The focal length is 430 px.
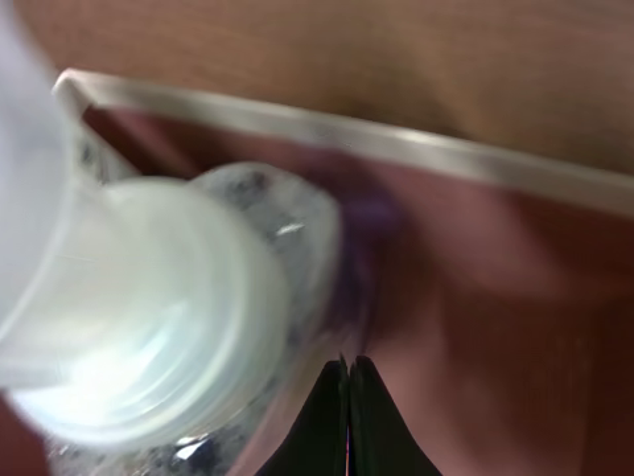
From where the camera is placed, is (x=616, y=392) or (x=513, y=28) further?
(x=513, y=28)

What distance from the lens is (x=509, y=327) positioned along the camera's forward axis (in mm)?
171

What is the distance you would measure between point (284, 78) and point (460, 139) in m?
0.100

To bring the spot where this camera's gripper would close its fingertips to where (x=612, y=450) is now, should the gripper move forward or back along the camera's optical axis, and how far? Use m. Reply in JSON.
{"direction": "forward", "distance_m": 0.043}

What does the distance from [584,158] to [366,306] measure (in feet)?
0.401

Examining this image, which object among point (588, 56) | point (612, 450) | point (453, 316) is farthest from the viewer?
point (588, 56)

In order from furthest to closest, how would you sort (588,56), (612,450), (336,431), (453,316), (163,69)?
(163,69)
(588,56)
(453,316)
(612,450)
(336,431)

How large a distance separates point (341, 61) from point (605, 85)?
0.134 m

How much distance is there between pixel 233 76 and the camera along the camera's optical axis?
0.241 meters

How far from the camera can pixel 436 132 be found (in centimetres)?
20.7

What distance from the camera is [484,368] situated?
167 millimetres

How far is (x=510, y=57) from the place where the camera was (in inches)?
8.41

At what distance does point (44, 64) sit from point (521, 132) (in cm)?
27.8

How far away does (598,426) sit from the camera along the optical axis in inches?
5.82

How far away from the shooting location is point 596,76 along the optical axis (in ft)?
0.662

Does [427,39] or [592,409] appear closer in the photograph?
[592,409]

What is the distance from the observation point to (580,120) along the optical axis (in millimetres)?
195

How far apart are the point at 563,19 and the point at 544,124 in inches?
2.65

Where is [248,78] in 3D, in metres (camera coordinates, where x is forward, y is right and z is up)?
(0.238, -0.037, 0.088)

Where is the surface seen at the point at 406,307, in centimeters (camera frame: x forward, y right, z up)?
(18.1, 3.8, -3.0)

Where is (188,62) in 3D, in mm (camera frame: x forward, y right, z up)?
(250, -73, 100)

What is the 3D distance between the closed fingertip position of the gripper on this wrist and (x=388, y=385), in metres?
0.084

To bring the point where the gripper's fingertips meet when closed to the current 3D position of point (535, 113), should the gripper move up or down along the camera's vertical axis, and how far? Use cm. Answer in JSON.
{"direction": "up", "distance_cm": 9.5}

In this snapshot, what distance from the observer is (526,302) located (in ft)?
0.565

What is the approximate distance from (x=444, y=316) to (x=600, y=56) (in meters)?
0.157

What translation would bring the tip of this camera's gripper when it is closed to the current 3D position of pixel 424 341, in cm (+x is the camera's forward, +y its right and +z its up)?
(8.0, 3.8, -0.9)

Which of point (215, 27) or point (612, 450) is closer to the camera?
point (612, 450)
